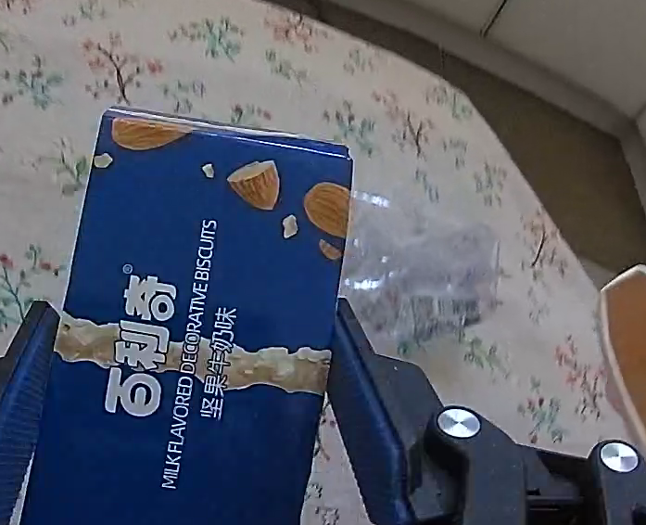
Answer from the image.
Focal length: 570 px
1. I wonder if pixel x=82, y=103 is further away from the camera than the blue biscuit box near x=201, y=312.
Yes.
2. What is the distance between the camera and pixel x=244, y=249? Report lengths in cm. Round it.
11 centimetres.
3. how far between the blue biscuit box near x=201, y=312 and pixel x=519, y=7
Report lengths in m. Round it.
0.98 metres.
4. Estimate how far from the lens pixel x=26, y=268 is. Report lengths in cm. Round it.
24 centimetres.
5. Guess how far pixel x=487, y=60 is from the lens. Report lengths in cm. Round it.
101 centimetres.
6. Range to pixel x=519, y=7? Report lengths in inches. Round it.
35 inches.
